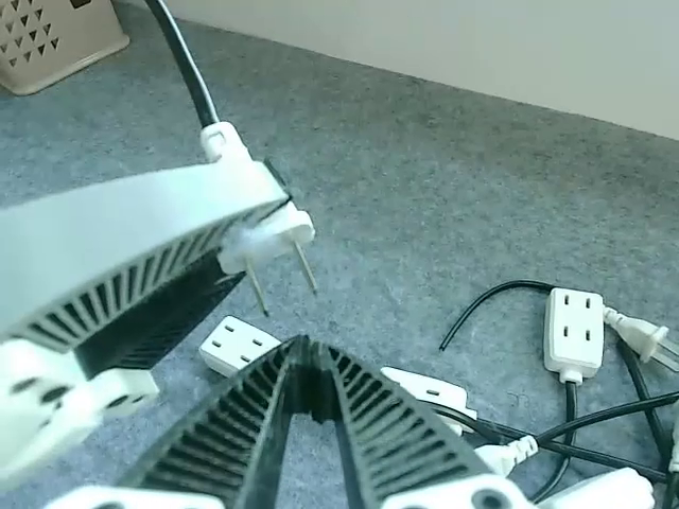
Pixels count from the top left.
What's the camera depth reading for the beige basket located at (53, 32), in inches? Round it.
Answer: Approximately 19 inches
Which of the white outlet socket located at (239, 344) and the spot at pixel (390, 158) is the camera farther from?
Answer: The spot at pixel (390, 158)
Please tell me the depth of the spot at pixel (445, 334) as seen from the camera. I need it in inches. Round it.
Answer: Approximately 12 inches
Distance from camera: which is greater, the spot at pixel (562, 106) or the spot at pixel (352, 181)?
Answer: The spot at pixel (562, 106)
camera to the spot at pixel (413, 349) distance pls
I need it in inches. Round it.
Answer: Approximately 11 inches
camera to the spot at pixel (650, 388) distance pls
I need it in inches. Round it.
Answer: Approximately 11 inches
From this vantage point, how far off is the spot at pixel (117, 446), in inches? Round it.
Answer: Approximately 10 inches
